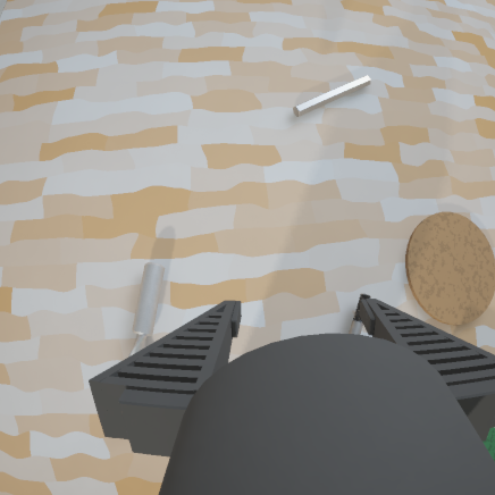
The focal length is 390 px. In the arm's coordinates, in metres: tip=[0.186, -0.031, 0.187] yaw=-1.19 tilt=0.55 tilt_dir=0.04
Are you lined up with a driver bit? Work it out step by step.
Driver bit: pixel (330, 95)
Spot straight below the gripper: (264, 319)
Offset right in the picture ≈ 0.051 m
Offset up in the picture ≈ 0.171 m
Picture right, in the arm's axes = (cos(yaw), sin(yaw)) = (cos(-1.19), sin(-1.19)) = (0.372, -0.928)
Picture up, in the arm's axes = (-sin(yaw), cos(yaw)) = (0.928, 0.372)
Move = offset right · picture right + offset up · picture up = 0.051 · (0.372, -0.928) + 0.171 · (0.928, 0.372) = (0.178, 0.016) m
Goal = tip + move = (0.186, -0.031) + (0.178, 0.016) = (0.364, -0.015) m
Length of the move = √(0.178² + 0.016²) = 0.179 m
Lined up (within 0.02 m)? 0.179 ≥ 0.02, so no
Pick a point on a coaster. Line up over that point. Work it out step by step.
Coaster: pixel (451, 268)
Spot straight below the gripper: (264, 319)
Offset right in the picture ≈ 0.145 m
Offset up in the picture ≈ 0.036 m
Picture right, in the arm's axes = (cos(yaw), sin(yaw)) = (cos(-1.19), sin(-1.19)) = (0.372, -0.928)
Picture up, in the arm's axes = (-sin(yaw), cos(yaw)) = (0.928, 0.372)
Move = offset right · picture right + offset up · picture up = 0.145 · (0.372, -0.928) + 0.036 · (0.928, 0.372) = (0.087, -0.121) m
Goal = tip + move = (0.186, -0.031) + (0.087, -0.121) = (0.273, -0.152) m
Length of the move = √(0.087² + (-0.121)²) = 0.149 m
Lined up before moving (within 0.02 m)? 0.149 ≥ 0.02, so no
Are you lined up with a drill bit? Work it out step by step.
Drill bit: pixel (147, 304)
Spot straight below the gripper: (264, 319)
Offset right in the picture ≈ -0.073 m
Offset up in the picture ≈ 0.006 m
Picture right, in the arm's axes = (cos(yaw), sin(yaw)) = (cos(-1.19), sin(-1.19)) = (0.372, -0.928)
Picture up, in the arm's axes = (-sin(yaw), cos(yaw)) = (0.928, 0.372)
Move = offset right · picture right + offset up · picture up = -0.073 · (0.372, -0.928) + 0.006 · (0.928, 0.372) = (-0.022, 0.070) m
Goal = tip + move = (0.186, -0.031) + (-0.022, 0.070) = (0.164, 0.039) m
Length of the move = √((-0.022)² + 0.070²) = 0.073 m
Lined up (within 0.02 m)? 0.073 ≥ 0.02, so no
